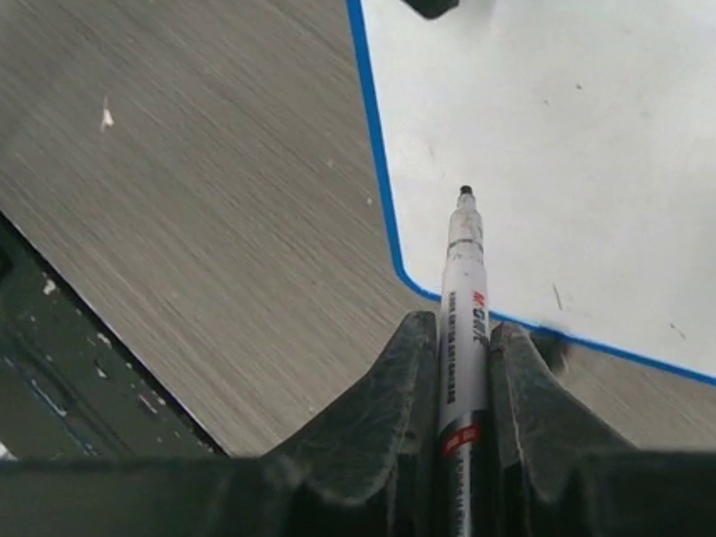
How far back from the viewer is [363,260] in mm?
425

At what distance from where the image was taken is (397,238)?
37.0cm

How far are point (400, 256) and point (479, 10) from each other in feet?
0.52

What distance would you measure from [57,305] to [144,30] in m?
0.19

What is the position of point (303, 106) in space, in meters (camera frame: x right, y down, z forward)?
(-0.031, -0.098, 0.446)

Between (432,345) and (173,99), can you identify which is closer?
(432,345)

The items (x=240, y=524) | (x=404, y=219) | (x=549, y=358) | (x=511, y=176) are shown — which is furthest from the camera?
(x=549, y=358)

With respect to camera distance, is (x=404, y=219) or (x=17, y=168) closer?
(x=404, y=219)

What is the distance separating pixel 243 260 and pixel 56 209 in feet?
0.48

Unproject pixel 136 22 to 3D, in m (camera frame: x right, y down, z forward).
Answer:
(-0.143, -0.162, 0.501)

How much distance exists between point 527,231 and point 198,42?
27.3cm

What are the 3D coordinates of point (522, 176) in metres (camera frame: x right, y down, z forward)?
(0.069, -0.038, 0.293)

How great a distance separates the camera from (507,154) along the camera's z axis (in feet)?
0.94

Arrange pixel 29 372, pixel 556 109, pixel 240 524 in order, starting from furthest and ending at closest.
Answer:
1. pixel 29 372
2. pixel 556 109
3. pixel 240 524

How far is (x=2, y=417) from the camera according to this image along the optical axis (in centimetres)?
52.2

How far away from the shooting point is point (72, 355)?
1.660 feet

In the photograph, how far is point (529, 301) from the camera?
13.79 inches

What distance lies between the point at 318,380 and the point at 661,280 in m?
0.21

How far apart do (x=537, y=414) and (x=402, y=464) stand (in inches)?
0.87

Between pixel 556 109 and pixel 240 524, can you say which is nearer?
pixel 240 524

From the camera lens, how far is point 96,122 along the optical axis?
1.673 feet

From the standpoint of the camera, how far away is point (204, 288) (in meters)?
0.47

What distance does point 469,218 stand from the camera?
0.17m
